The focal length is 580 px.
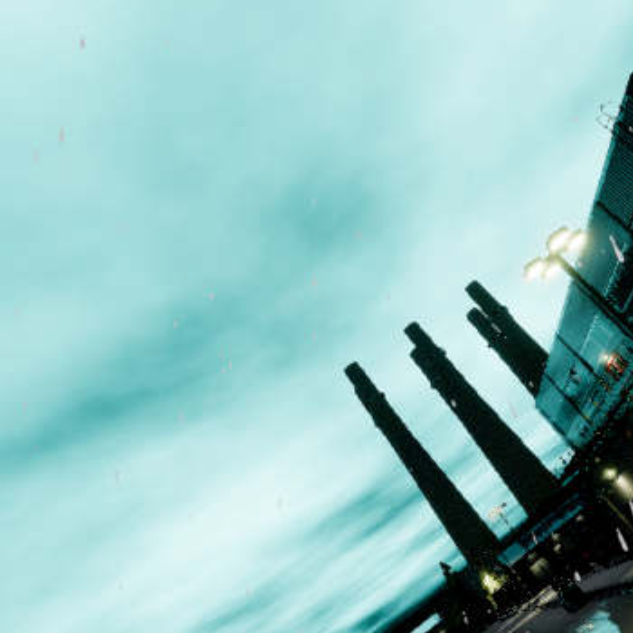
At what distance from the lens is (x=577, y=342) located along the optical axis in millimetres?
40477

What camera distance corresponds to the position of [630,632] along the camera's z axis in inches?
614

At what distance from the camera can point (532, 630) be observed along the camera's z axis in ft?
128

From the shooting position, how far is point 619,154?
84.9 ft

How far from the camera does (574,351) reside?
41.7m

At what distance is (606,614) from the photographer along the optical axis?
21593 millimetres

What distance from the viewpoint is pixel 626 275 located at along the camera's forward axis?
3066cm

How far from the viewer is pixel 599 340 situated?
3760cm

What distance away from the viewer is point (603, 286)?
3324cm

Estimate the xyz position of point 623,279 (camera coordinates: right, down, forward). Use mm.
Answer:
(17766, -2096, 31150)
